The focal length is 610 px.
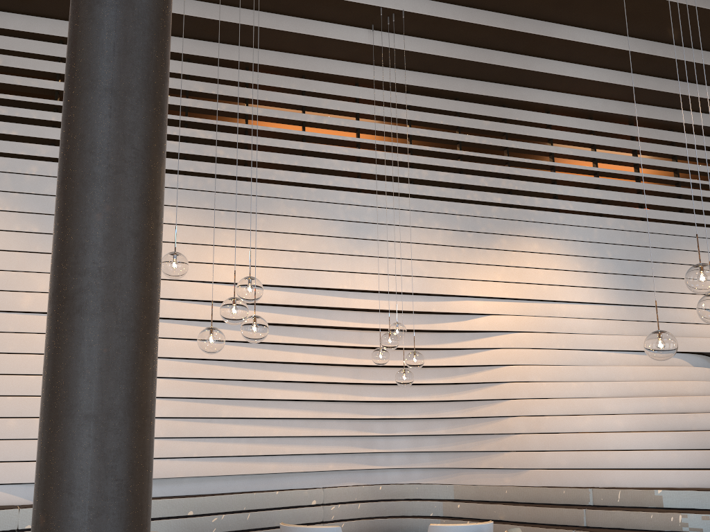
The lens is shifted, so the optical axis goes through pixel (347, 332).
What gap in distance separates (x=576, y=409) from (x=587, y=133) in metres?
3.46

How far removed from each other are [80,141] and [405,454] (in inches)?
210

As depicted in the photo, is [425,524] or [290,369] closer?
[290,369]

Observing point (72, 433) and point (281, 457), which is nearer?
point (72, 433)

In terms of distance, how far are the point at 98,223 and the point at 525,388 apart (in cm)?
523

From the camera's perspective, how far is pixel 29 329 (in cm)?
525

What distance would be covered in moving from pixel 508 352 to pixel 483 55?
10.6 ft

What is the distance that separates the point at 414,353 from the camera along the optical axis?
539cm

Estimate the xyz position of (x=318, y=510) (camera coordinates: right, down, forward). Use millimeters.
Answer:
(-304, 1858, 6348)

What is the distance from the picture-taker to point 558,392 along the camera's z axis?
646cm

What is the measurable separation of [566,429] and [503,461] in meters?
0.73

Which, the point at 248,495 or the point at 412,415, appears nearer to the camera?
the point at 248,495

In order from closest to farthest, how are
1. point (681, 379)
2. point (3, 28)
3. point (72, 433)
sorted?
1. point (72, 433)
2. point (3, 28)
3. point (681, 379)

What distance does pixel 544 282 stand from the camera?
6.74 m

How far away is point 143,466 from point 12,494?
371cm

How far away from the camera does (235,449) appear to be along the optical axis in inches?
230

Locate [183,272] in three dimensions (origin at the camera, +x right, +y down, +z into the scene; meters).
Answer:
(-1.00, -0.36, 3.72)

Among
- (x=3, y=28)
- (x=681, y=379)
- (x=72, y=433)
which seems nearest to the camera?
(x=72, y=433)

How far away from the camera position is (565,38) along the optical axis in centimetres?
653

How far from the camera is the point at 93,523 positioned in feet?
6.30

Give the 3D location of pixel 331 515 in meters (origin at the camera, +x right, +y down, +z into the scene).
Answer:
(-0.18, 1.93, 6.43)

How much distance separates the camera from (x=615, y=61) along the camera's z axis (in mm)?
6946

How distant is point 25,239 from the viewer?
17.6 ft
